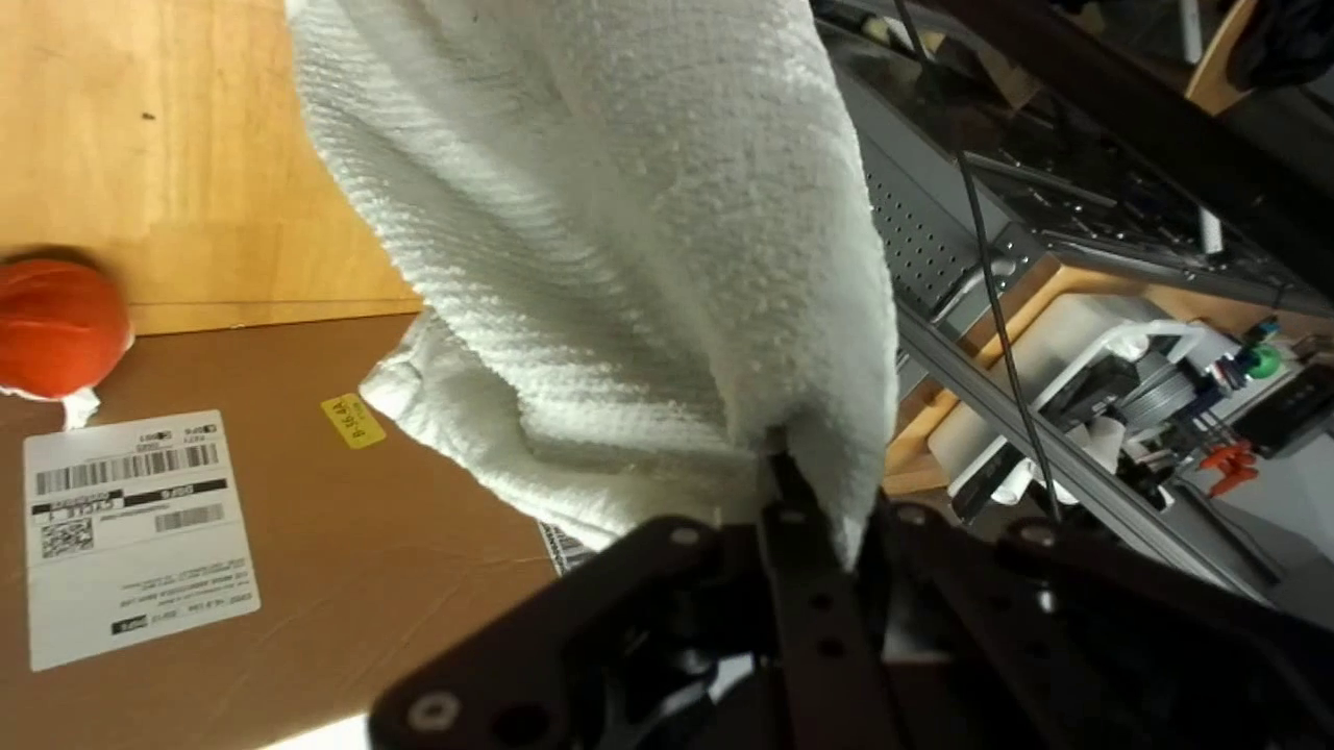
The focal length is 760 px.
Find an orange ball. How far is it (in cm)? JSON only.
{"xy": [63, 305], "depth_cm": 43.6}
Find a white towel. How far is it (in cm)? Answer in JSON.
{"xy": [711, 300], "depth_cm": 15.2}
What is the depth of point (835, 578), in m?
0.10
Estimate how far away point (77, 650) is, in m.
0.39
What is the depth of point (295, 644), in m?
0.42
